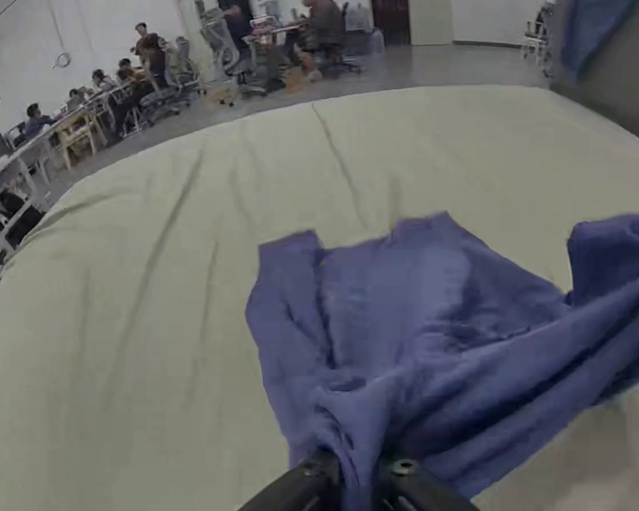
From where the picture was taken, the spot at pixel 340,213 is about 49 cm away.
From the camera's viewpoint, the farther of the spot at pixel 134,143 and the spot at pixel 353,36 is the spot at pixel 353,36.
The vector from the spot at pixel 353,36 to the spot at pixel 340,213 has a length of 574 cm.
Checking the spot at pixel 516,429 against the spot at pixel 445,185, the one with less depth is the spot at pixel 516,429.
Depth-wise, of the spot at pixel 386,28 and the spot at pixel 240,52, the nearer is the spot at pixel 240,52.
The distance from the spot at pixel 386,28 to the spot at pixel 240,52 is 392 cm.
